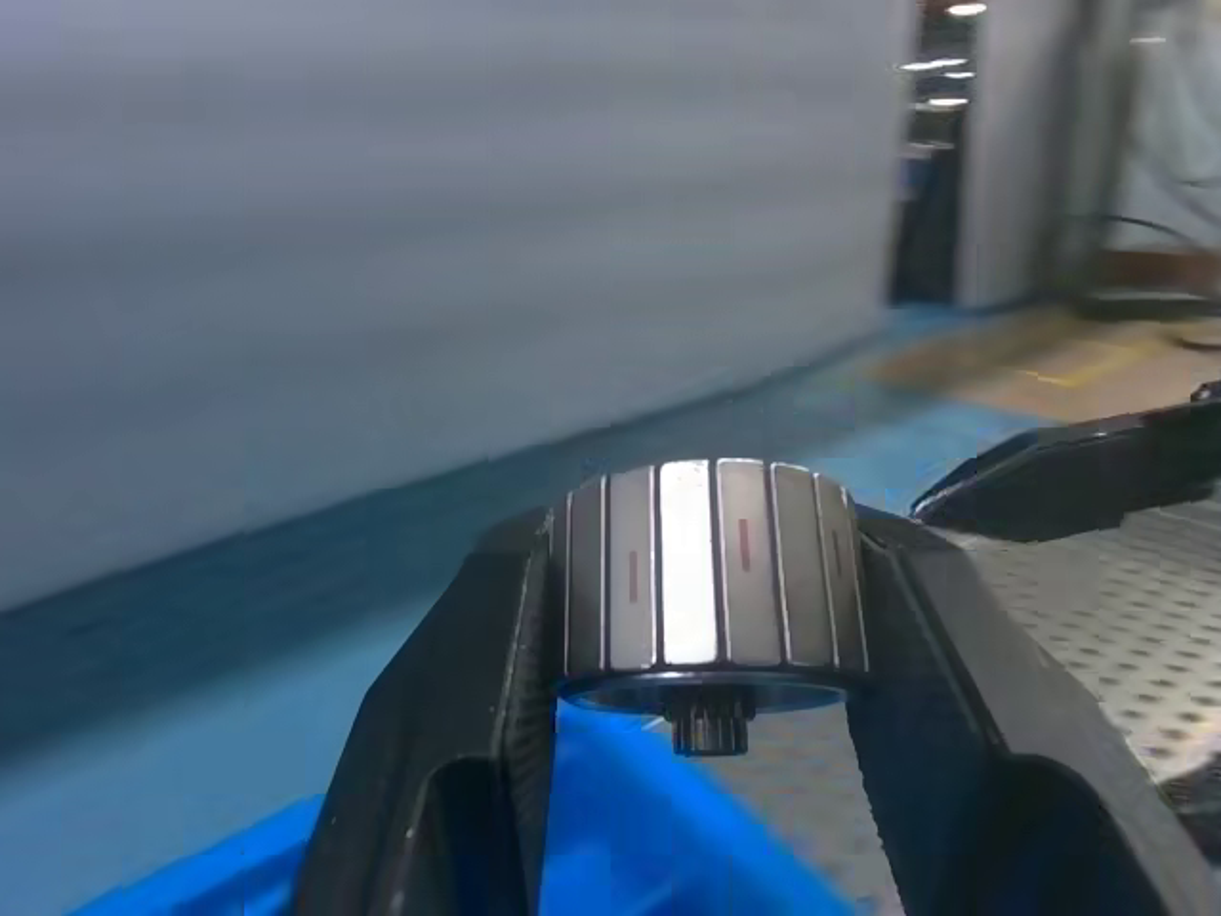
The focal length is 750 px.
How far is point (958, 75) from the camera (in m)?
0.80
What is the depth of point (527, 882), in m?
0.07
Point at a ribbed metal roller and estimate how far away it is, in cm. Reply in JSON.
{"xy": [712, 582], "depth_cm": 7.7}
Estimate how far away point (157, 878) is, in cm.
19.6
